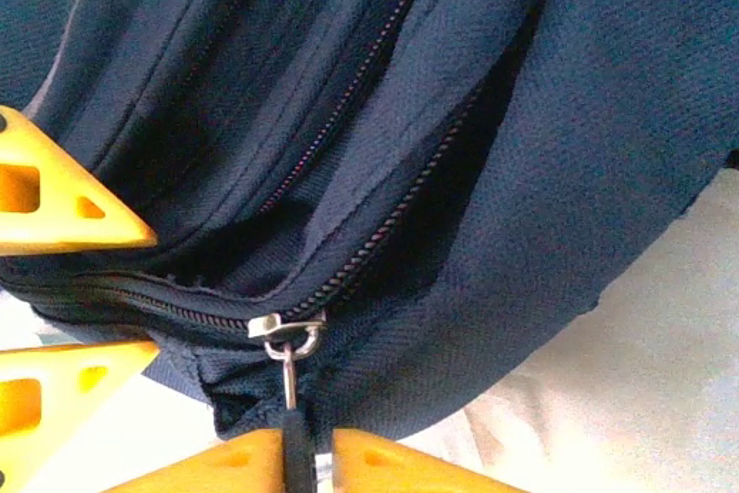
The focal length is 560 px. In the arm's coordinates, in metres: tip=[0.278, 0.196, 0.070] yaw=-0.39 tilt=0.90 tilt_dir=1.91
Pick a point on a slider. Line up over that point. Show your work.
Slider: pixel (284, 324)
Going straight down, the gripper lands at: (458, 420)
Error right in the image ~ -0.003 m
Error up in the image ~ 0.021 m
Image right, in the arm's axes = (cos(yaw), sin(yaw)) = (cos(-0.39), sin(-0.39)) = (0.925, -0.380)
Image up, in the arm's axes = (-sin(yaw), cos(yaw)) = (0.380, 0.925)
Move = error right * image right + error up * image up = -0.003 * (0.925, -0.380) + 0.021 * (0.380, 0.925) = (0.005, 0.021) m
Target = tip + move = (0.278, 0.196) + (0.005, 0.021) = (0.283, 0.217) m
Distance to move = sqrt(0.005**2 + 0.021**2) = 0.022 m
Lined up already (within 0.02 m)? 0.022 >= 0.02, so no
